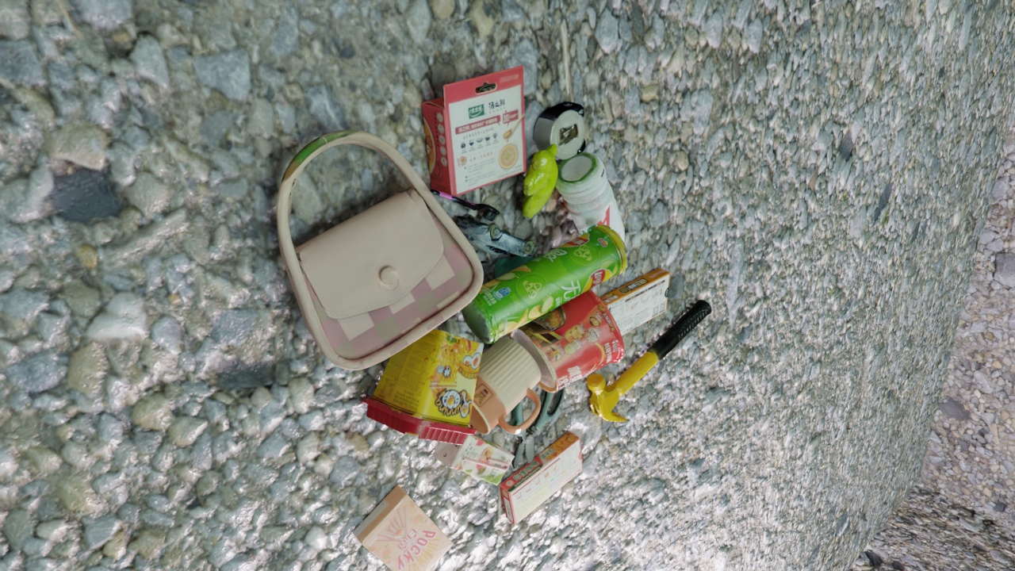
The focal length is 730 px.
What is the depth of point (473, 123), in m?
0.798
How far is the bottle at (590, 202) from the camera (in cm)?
100.2
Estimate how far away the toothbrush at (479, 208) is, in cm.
82.6
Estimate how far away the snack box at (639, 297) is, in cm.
116.9
